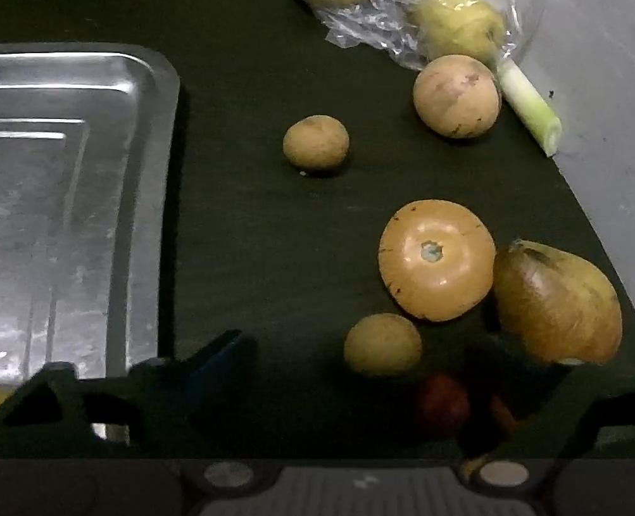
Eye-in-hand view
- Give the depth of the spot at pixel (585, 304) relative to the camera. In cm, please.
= 15.1
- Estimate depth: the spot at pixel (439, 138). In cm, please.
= 25.2
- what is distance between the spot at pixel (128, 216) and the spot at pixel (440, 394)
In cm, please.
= 13.6
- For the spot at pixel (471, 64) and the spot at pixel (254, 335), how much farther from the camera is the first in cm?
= 5.1
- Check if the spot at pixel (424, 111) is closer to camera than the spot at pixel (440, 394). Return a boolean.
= False
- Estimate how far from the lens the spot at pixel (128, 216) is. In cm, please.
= 17.5
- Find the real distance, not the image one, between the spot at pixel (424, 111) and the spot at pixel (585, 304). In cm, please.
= 13.8
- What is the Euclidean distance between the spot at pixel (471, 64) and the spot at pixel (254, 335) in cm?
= 17.7
